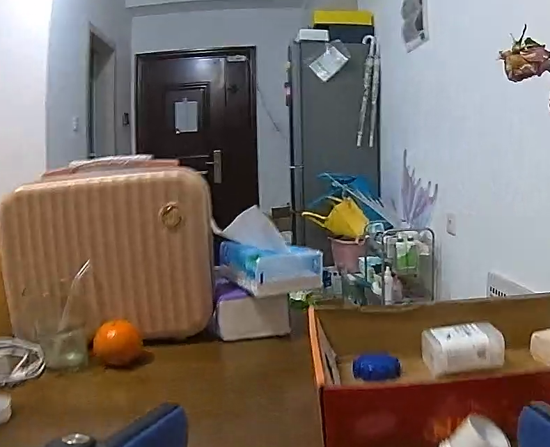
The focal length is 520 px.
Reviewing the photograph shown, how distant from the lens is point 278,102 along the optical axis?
488.7cm

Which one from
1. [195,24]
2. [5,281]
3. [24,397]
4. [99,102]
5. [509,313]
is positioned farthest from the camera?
[195,24]

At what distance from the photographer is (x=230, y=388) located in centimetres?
54.5

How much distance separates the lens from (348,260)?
9.565 ft

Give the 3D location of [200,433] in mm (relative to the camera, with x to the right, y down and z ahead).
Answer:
(-73, 189, 448)

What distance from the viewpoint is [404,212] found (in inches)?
108.17

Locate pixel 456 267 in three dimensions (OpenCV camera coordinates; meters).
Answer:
(0.742, 0.173, 2.042)

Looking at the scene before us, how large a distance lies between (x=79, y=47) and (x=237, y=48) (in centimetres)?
190.4

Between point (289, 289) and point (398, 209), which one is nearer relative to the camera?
point (289, 289)

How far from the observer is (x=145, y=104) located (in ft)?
15.836

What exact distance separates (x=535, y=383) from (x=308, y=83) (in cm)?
301.0

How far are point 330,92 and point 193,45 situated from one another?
2.140 m

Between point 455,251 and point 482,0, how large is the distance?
1.026m

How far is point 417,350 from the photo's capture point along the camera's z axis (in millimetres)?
591

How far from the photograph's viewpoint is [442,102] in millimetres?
2142

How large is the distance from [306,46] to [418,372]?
115.44 inches

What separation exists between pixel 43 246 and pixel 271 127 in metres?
4.362

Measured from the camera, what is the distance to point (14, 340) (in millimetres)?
647

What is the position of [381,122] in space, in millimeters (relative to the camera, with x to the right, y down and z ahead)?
(652, -636, 3168)

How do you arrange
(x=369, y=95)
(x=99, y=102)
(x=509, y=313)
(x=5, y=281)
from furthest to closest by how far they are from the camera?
(x=99, y=102) > (x=369, y=95) > (x=5, y=281) > (x=509, y=313)

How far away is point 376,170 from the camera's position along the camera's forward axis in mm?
3270

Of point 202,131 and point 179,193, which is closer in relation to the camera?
point 179,193

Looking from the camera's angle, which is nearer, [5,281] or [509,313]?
[509,313]
